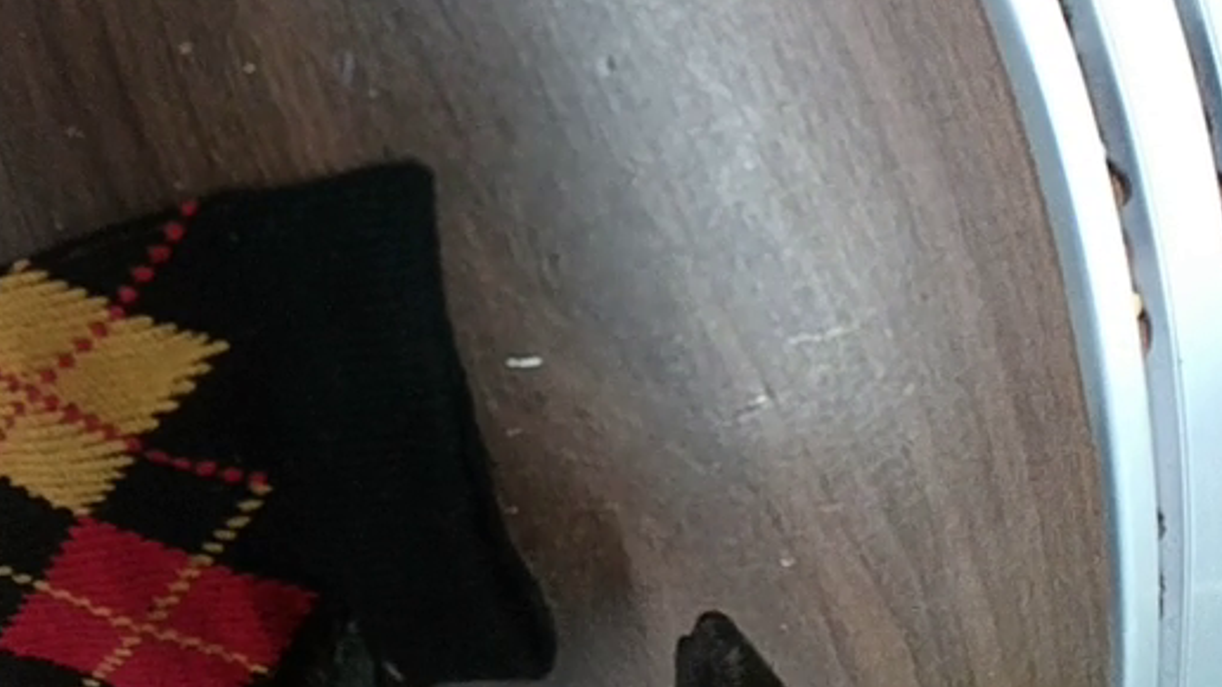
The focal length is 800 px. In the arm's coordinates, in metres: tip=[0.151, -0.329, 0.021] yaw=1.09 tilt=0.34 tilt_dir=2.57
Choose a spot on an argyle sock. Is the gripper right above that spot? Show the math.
Argyle sock: at (60, 493)
Going straight down, the gripper lands at: (521, 604)
Offset right in the image ≈ -0.065 m
Offset up in the image ≈ 0.017 m
Image right, in the arm's axes = (cos(yaw), sin(yaw)) = (cos(1.09), sin(1.09)) = (0.462, 0.887)
Image up, in the arm's axes = (-sin(yaw), cos(yaw)) = (-0.887, 0.462)
Move = offset right * image right + offset up * image up = -0.065 * (0.462, 0.887) + 0.017 * (-0.887, 0.462) = (-0.045, -0.050) m
New position = tip + move = (0.151, -0.329) + (-0.045, -0.050) = (0.106, -0.379) m
Distance to move = sqrt((-0.045)^2 + (-0.050)^2) = 0.067 m
Lined up (within 0.02 m)? 0.067 >= 0.02, so no
